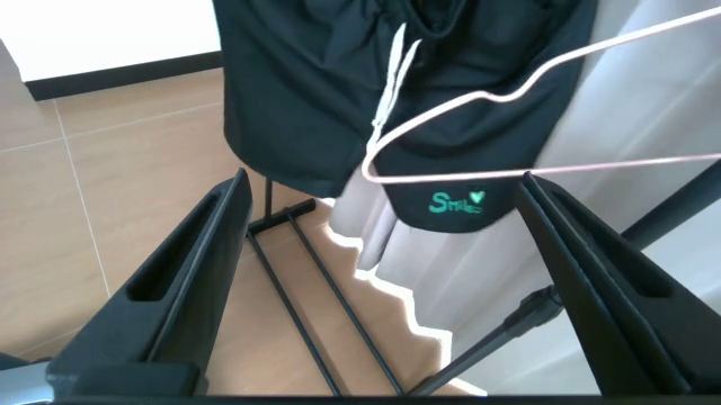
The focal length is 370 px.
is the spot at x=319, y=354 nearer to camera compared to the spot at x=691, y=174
Nope.
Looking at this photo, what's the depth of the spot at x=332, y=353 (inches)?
In this image, the depth of the spot at x=332, y=353 is roughly 42.1 inches.
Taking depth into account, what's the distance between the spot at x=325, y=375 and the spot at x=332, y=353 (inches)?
The direct distance between the spot at x=325, y=375 and the spot at x=332, y=353 works out to 2.5 inches.
